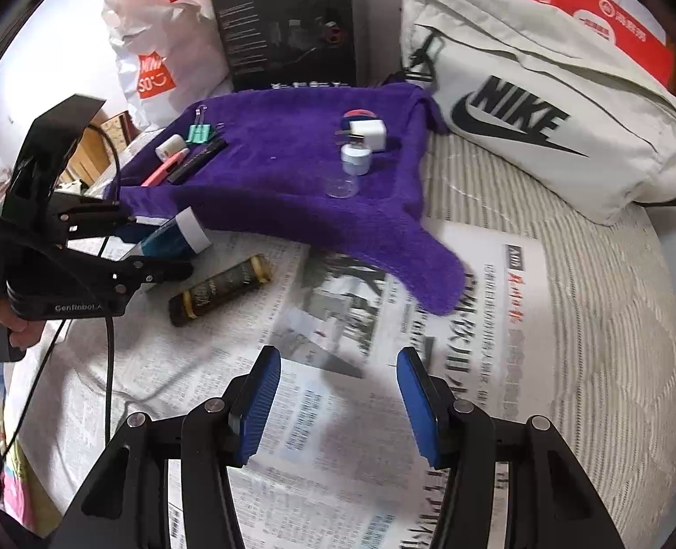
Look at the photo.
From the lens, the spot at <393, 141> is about 0.249 m away.
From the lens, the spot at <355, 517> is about 0.095 m away.
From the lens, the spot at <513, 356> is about 0.133 m away.
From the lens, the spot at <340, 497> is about 0.101 m away.
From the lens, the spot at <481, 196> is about 0.209 m away.
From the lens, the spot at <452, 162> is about 0.237 m away.
